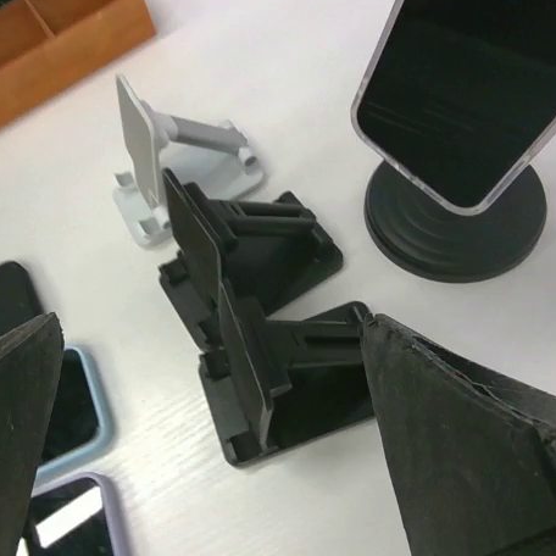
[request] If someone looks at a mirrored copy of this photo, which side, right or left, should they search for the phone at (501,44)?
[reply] Left.
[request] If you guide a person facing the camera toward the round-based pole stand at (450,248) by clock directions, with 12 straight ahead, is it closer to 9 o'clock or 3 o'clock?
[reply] 9 o'clock.
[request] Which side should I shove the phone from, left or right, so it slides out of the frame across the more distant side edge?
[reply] Right.
